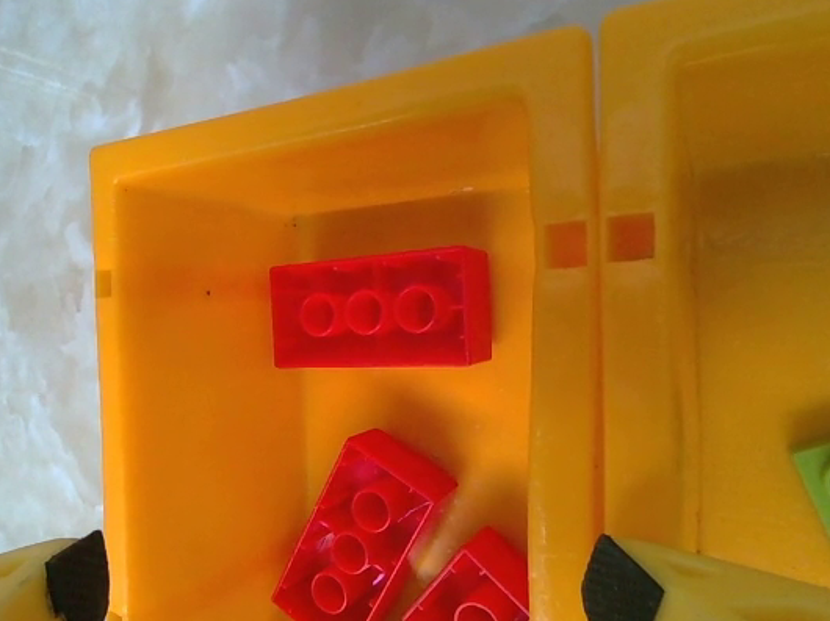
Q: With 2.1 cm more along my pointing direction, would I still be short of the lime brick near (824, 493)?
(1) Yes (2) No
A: (1) Yes
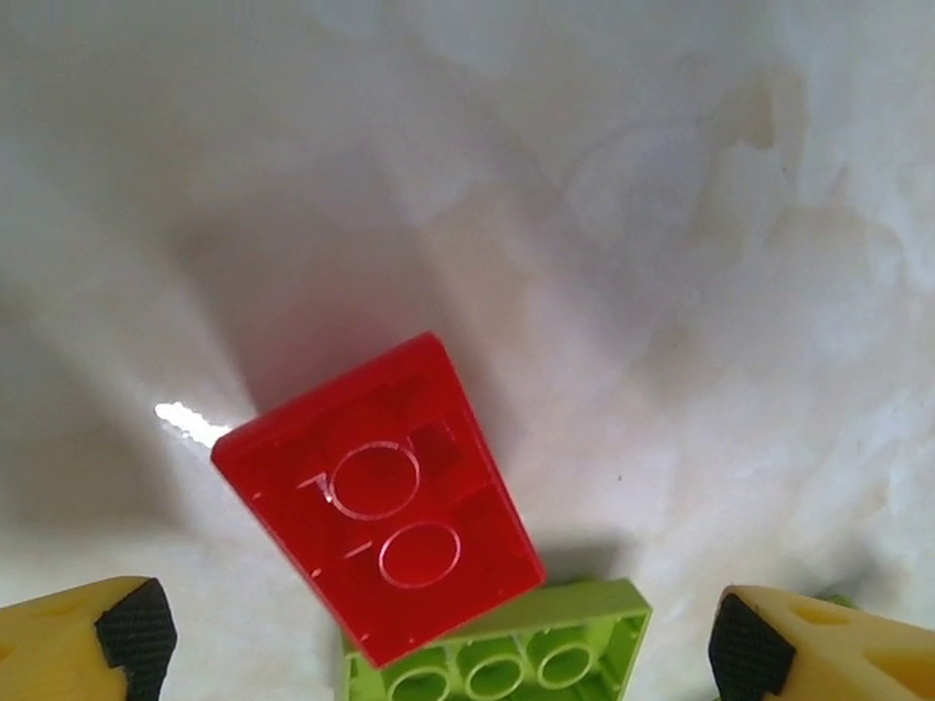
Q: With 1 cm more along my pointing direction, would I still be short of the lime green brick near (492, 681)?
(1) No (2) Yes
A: (2) Yes
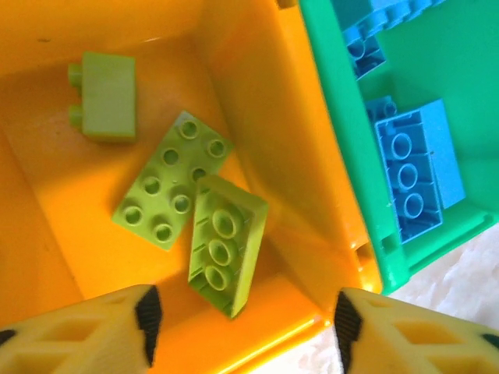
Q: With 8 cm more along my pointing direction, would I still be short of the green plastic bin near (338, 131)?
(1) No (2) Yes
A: (1) No
